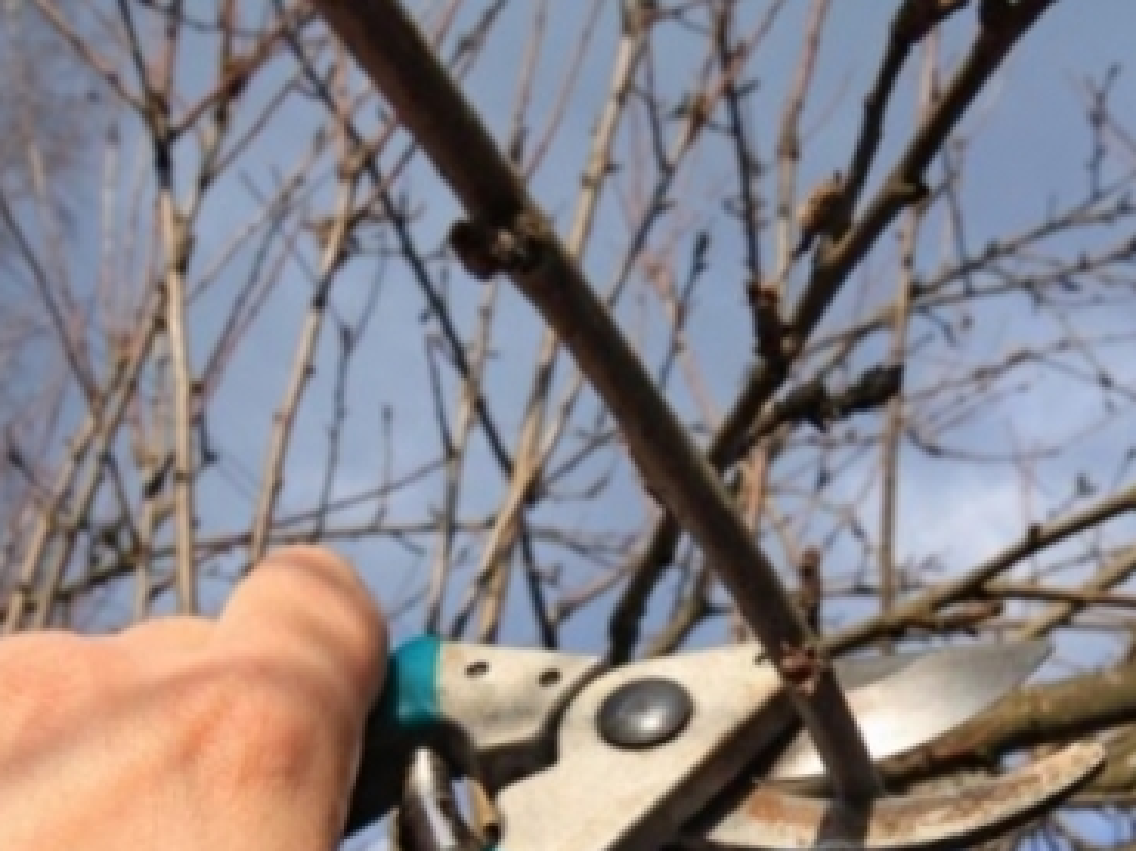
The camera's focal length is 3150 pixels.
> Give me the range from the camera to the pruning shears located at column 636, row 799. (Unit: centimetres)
53.5cm.
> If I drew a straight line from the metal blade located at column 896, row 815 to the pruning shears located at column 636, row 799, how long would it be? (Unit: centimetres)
4.9cm.
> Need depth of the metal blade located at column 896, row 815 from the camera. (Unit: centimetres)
51.3cm.
